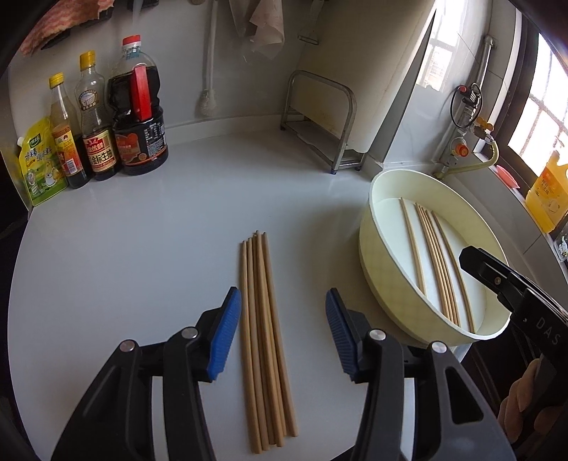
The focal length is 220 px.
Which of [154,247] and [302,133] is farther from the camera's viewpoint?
[302,133]

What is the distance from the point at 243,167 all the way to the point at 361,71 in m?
0.277

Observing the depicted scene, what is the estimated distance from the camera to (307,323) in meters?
0.216

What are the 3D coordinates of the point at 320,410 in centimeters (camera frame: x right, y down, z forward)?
(3.5, 16.5, 15.6)

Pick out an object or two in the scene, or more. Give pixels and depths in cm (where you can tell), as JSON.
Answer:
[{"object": "window", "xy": [543, 117]}, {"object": "table", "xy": [142, 248], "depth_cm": 23.8}]

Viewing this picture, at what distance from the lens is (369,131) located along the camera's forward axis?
307 millimetres

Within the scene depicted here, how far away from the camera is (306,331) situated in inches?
8.27

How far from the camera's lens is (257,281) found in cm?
23.5

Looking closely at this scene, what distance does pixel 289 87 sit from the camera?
1.375ft

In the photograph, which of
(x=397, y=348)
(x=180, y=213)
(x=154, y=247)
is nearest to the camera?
(x=397, y=348)

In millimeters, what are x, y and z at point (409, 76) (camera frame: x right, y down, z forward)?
(220, -284, 254)

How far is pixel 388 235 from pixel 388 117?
0.771 feet

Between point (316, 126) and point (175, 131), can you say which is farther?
point (316, 126)

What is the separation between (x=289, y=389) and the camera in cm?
16.7

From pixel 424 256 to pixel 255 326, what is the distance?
249mm

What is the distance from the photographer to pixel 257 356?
183 mm

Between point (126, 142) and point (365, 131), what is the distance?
40.5cm

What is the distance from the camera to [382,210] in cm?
31.6
